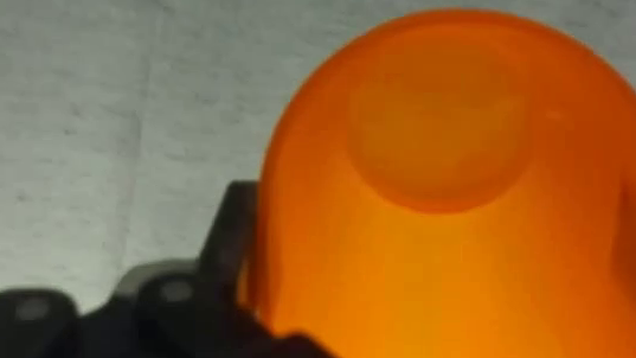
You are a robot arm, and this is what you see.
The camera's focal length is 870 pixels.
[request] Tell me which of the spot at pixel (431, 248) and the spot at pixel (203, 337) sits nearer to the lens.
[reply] the spot at pixel (203, 337)
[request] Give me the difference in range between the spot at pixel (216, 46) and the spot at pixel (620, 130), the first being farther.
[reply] 0.886 m
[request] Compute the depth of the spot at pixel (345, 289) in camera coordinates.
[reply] 0.150 m
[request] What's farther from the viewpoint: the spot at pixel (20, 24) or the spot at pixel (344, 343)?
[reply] the spot at pixel (20, 24)
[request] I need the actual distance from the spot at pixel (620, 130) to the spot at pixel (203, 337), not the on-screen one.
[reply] 0.081 m
